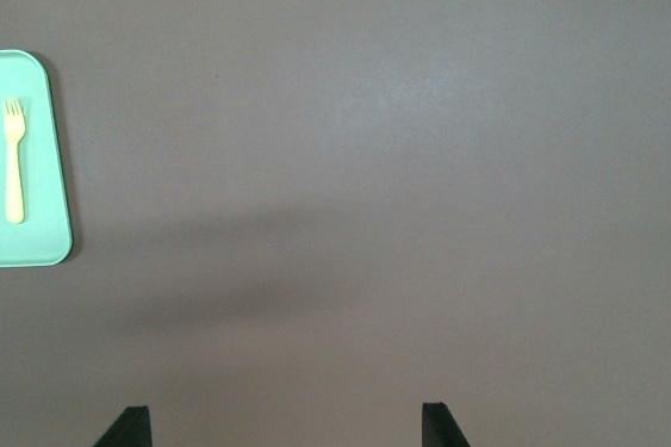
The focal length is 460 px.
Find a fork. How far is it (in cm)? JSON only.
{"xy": [14, 161], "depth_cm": 57.8}
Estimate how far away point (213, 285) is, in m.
0.610
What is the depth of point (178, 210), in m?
0.591
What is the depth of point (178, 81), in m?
0.559
